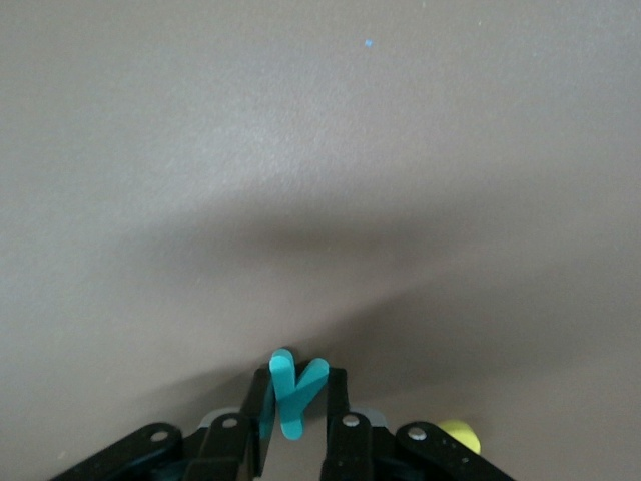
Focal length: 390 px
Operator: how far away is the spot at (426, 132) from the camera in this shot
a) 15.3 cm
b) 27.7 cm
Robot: a)
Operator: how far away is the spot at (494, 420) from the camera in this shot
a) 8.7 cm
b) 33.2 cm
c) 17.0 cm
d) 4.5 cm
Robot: c)
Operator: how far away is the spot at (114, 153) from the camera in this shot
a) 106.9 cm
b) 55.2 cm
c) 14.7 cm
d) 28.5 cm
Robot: c)
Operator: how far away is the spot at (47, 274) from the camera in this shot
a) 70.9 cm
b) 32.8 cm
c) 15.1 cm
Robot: c)
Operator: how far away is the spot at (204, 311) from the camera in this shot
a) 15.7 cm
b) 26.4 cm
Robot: a)
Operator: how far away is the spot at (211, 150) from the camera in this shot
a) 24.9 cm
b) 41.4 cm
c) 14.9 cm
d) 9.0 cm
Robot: c)
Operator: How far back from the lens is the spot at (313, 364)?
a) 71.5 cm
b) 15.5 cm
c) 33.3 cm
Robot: b)
